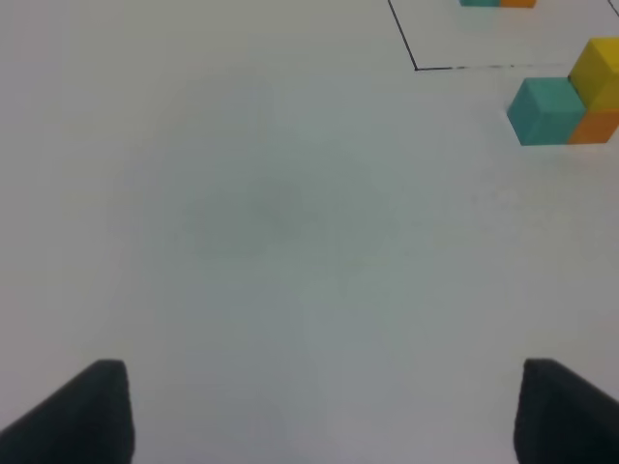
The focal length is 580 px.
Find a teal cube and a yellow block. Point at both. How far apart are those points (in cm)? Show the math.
Teal cube: pixel (546, 110), depth ≈ 46.9 cm
Yellow block: pixel (594, 76), depth ≈ 46.2 cm
Offset in the image plane ≈ 4.2 cm
Depth offset = 46.9 - 46.2 = 0.7 cm
Distance = sqrt(offset in the image plane^2 + depth offset^2) = sqrt(4.2^2 + 0.7^2) = 4.3 cm
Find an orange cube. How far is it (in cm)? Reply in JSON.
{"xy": [596, 128], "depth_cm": 49.2}
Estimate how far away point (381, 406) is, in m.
0.351
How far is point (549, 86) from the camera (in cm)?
48.6
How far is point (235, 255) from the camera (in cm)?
40.2
